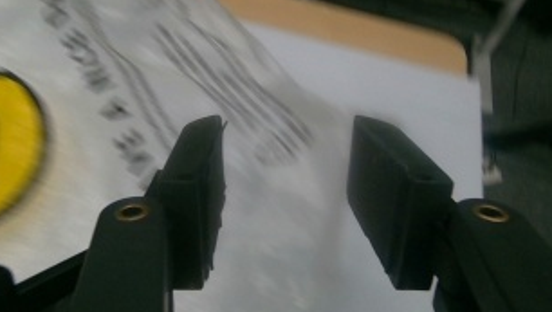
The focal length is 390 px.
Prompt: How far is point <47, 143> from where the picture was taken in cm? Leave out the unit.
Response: 22.0

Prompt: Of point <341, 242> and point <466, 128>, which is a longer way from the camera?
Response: point <466, 128>

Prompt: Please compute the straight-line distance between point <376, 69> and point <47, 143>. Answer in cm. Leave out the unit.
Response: 23.4

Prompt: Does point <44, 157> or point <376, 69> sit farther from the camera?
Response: point <376, 69>

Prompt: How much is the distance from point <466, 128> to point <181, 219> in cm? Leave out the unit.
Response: 25.1

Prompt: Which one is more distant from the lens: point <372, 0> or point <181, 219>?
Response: point <372, 0>

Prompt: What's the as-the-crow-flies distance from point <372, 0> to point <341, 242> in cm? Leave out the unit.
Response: 172.4

